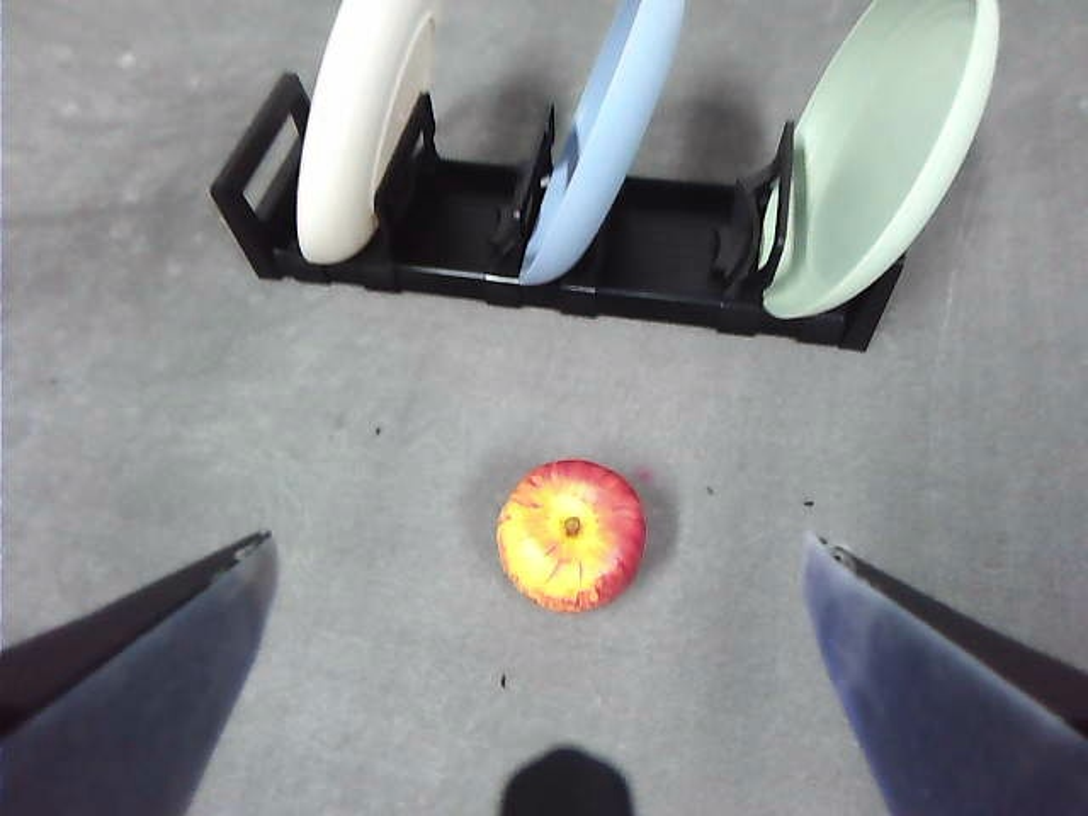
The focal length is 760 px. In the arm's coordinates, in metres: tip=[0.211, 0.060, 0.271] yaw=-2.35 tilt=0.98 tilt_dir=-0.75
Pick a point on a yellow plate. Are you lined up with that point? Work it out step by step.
Yellow plate: pixel (361, 119)
Spot straight below the gripper: (576, 795)
Gap right in the picture ≈ -0.102 m
Gap up in the picture ≈ 0.283 m
Picture right, in the arm's axes = (cos(yaw), sin(yaw)) = (cos(-2.35), sin(-2.35)) = (-0.703, -0.711)
Picture up, in the arm's axes = (-sin(yaw), cos(yaw)) = (0.711, -0.703)
Move = gap right × picture right + gap up × picture up = -0.102 × (-0.703, -0.711) + 0.283 × (0.711, -0.703) = (0.273, -0.126) m
Goal = tip + move = (0.211, 0.060) + (0.273, -0.126) = (0.484, -0.066) m
Length of the move = √(0.273² + (-0.126)²) = 0.301 m
Lined up (within 0.02 m)? 0.301 ≥ 0.02, so no
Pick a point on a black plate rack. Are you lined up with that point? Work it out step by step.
Black plate rack: pixel (580, 301)
Spot straight below the gripper: (576, 795)
Gap right in the picture ≈ 0.006 m
Gap up in the picture ≈ 0.277 m
Picture right, in the arm's axes = (cos(yaw), sin(yaw)) = (cos(-2.35), sin(-2.35)) = (-0.703, -0.711)
Picture up, in the arm's axes = (-sin(yaw), cos(yaw)) = (0.711, -0.703)
Move = gap right × picture right + gap up × picture up = 0.006 × (-0.703, -0.711) + 0.277 × (0.711, -0.703) = (0.193, -0.199) m
Goal = tip + move = (0.211, 0.060) + (0.193, -0.199) = (0.404, -0.139) m
Length of the move = √(0.193² + (-0.199)²) = 0.277 m
Lined up (within 0.02 m)? 0.277 ≥ 0.02, so no
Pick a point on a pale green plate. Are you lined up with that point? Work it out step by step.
Pale green plate: pixel (884, 143)
Spot straight below the gripper: (576, 795)
Gap right in the picture ≈ 0.176 m
Gap up in the picture ≈ 0.310 m
Picture right, in the arm's axes = (cos(yaw), sin(yaw)) = (cos(-2.35), sin(-2.35)) = (-0.703, -0.711)
Picture up, in the arm's axes = (-sin(yaw), cos(yaw)) = (0.711, -0.703)
Move = gap right × picture right + gap up × picture up = 0.176 × (-0.703, -0.711) + 0.310 × (0.711, -0.703) = (0.097, -0.343) m
Goal = tip + move = (0.211, 0.060) + (0.097, -0.343) = (0.308, -0.283) m
Length of the move = √(0.097² + (-0.343)²) = 0.356 m
Lined up (within 0.02 m)? 0.356 ≥ 0.02, so no
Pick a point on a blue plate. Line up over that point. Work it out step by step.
Blue plate: pixel (604, 138)
Spot straight below the gripper: (576, 795)
Gap right in the picture ≈ 0.018 m
Gap up in the picture ≈ 0.247 m
Picture right, in the arm's axes = (cos(yaw), sin(yaw)) = (cos(-2.35), sin(-2.35)) = (-0.703, -0.711)
Picture up, in the arm's axes = (-sin(yaw), cos(yaw)) = (0.711, -0.703)
Move = gap right × picture right + gap up × picture up = 0.018 × (-0.703, -0.711) + 0.247 × (0.711, -0.703) = (0.163, -0.186) m
Goal = tip + move = (0.211, 0.060) + (0.163, -0.186) = (0.374, -0.126) m
Length of the move = √(0.163² + (-0.186)²) = 0.247 m
Already lined up (within 0.02 m)? 0.247 ≥ 0.02, so no
